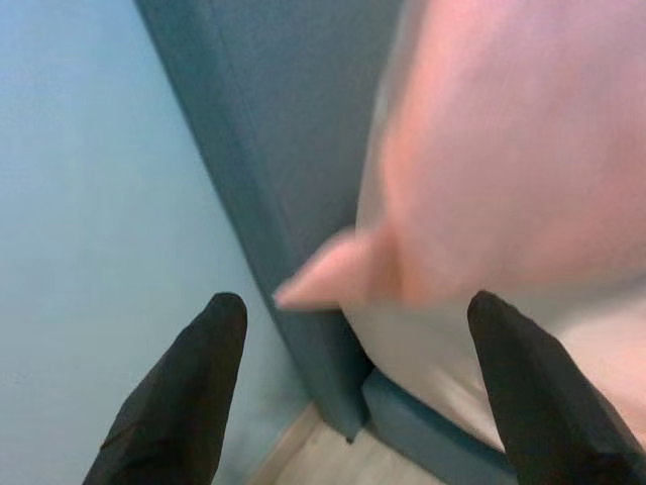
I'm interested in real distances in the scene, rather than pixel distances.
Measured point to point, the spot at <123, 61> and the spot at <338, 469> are 75.5 cm apart.
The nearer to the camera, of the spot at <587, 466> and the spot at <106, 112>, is the spot at <587, 466>.
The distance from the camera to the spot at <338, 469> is 78.2 cm.
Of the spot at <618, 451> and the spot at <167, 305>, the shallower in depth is the spot at <618, 451>.
